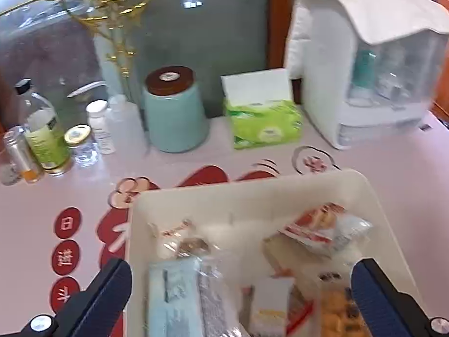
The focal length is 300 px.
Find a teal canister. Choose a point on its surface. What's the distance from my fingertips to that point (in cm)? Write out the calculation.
Where the fingertips would meet: pixel (237, 259), depth ≈ 13.1 cm
Teal canister: pixel (178, 126), depth ≈ 51.2 cm
Ahead = object depth - fingertip depth = 51.2 - 13.1 = 38.1 cm
Right of the fingertips ≈ -10.2 cm
Down from the fingertips ≈ -13.0 cm
Distance = √(ahead² + right² + down²) = √(38.1² + (-10.2)² + (-13.0)²) = 41.5 cm
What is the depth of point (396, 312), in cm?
7.5
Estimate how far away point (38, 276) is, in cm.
37.8
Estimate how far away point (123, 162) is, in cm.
54.3
